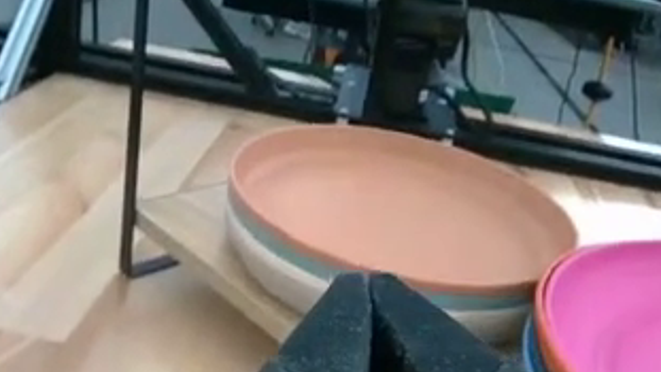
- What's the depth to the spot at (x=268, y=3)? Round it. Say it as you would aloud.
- one hundred twenty-one centimetres
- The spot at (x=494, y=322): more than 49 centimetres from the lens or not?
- no
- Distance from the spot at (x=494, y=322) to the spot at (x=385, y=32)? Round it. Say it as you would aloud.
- forty-two centimetres
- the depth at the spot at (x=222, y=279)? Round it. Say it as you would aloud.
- thirty-four centimetres
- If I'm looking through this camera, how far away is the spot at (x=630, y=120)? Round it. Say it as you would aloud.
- three hundred seventy-nine centimetres
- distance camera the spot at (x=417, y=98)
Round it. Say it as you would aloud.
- seventy centimetres
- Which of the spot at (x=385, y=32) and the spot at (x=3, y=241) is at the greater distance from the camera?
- the spot at (x=385, y=32)
